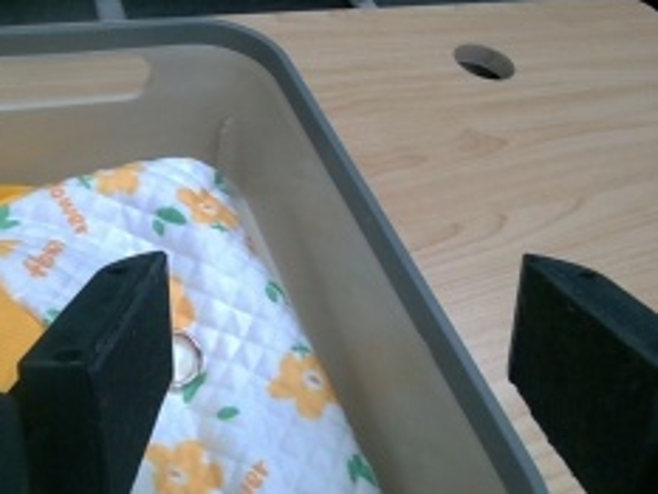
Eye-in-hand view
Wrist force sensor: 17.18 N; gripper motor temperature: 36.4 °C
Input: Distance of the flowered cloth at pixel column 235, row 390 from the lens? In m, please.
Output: 0.225 m
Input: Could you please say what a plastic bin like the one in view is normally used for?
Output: A plastic bin like this is normally used for storing or carrying things.
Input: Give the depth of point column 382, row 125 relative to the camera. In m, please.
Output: 0.409 m
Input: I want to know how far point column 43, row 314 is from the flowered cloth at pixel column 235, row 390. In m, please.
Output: 0.073 m
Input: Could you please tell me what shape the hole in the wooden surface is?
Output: The hole in the wooden surface is round.
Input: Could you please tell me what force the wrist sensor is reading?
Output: The wrist force sensor is reading 17.18 N.
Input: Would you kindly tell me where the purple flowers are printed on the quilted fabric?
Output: The large flowers printed on the quilted fabric are actually orange-yellow, not purple, and they are scattered across it.
